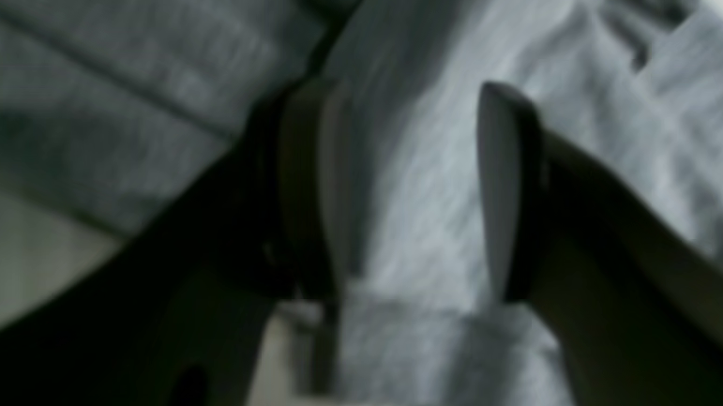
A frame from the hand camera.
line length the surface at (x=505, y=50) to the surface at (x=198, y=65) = 0.108 m
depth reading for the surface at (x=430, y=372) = 0.203 m
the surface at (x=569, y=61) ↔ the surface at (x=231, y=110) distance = 0.126 m
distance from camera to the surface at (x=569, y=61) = 0.184 m
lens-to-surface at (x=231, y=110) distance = 0.184 m
